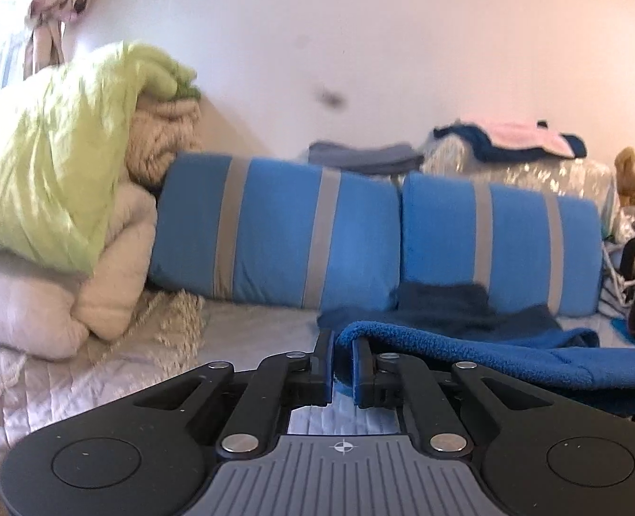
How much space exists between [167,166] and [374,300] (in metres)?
0.563

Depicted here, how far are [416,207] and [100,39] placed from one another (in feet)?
3.691

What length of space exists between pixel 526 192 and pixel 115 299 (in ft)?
2.886

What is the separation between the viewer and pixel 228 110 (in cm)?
91.8

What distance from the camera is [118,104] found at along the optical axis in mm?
465

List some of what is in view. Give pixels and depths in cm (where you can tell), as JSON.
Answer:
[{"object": "plain pale wall", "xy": [388, 38], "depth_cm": 85.1}, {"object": "tied-back curtain", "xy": [53, 13]}]

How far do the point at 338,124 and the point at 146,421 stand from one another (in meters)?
0.971

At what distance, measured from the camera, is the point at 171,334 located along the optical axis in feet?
1.835

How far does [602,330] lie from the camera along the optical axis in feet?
1.921

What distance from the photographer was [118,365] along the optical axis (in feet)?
1.478

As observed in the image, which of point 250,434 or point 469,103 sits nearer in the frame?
point 250,434

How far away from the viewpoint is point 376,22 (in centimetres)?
83.5

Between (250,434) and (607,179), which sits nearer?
(250,434)

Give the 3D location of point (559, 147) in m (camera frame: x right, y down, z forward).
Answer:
(0.612, -0.284, 0.708)

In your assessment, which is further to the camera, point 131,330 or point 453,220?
point 453,220

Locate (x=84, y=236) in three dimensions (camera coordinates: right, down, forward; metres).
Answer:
(-0.311, -0.028, 0.393)

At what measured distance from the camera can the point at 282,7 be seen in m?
0.821

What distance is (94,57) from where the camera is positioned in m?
0.472
